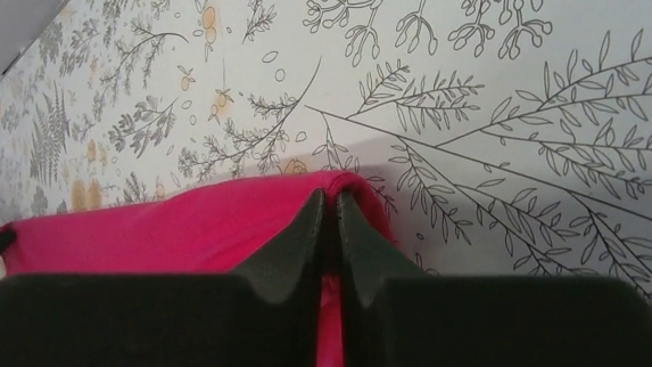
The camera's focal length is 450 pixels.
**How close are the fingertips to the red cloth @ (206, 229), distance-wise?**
I estimate 10.4 centimeters.

